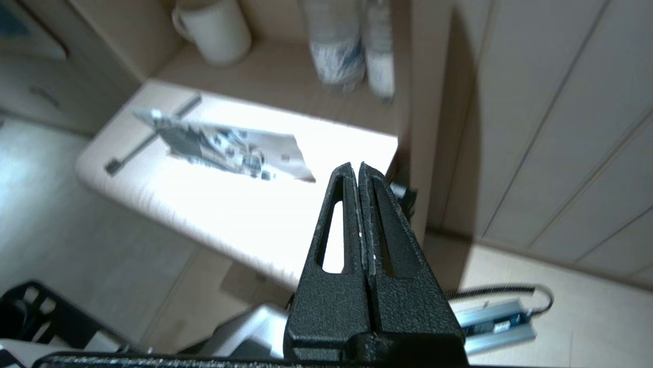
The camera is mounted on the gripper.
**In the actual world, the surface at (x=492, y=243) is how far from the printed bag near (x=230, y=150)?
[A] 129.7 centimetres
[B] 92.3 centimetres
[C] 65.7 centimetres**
[B] 92.3 centimetres

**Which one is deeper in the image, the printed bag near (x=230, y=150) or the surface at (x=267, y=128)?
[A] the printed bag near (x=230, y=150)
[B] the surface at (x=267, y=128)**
[B] the surface at (x=267, y=128)

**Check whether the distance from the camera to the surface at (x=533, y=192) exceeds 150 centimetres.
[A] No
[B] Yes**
[A] No

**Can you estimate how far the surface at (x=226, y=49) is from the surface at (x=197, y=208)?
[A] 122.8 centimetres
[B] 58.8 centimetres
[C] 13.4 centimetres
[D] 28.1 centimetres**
[D] 28.1 centimetres

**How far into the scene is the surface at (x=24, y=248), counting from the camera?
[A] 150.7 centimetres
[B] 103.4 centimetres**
[A] 150.7 centimetres

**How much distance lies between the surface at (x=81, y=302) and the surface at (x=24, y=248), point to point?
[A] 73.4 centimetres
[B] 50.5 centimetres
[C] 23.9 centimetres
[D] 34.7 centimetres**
[B] 50.5 centimetres

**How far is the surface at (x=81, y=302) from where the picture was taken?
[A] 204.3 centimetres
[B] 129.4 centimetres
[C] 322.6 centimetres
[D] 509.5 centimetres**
[B] 129.4 centimetres

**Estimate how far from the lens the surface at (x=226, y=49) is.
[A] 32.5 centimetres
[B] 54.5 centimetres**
[B] 54.5 centimetres

